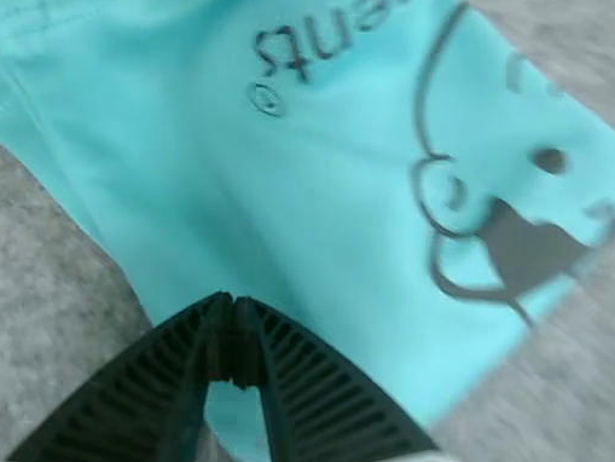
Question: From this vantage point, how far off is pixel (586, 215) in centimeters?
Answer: About 17.0 centimeters.

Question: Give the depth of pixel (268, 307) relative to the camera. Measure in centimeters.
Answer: About 12.3 centimeters.

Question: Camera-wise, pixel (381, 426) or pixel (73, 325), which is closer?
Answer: Pixel (381, 426).

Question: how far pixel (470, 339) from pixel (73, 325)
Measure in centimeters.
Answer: About 12.0 centimeters.

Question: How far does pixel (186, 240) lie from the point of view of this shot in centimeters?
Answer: About 15.3 centimeters.

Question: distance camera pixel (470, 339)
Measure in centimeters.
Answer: About 14.4 centimeters.

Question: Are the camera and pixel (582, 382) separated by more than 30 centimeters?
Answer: No.

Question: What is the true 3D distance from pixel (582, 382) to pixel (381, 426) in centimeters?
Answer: About 11.2 centimeters.

